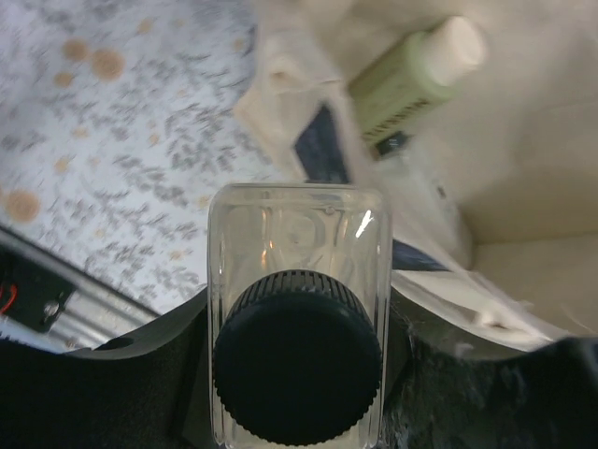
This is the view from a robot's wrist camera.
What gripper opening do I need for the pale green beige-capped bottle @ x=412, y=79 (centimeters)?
6.7 cm
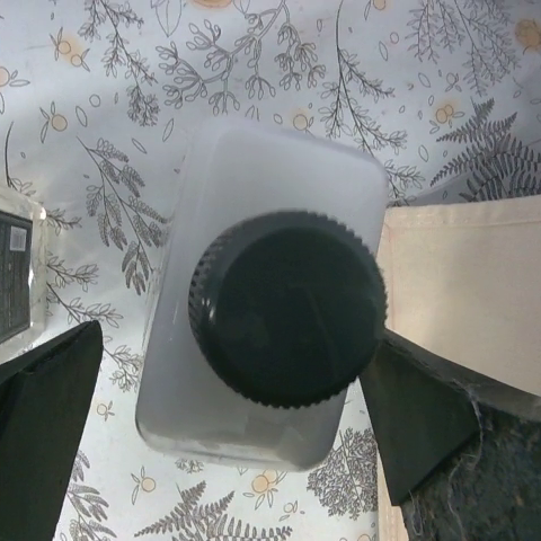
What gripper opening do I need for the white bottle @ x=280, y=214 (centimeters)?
4.4 cm
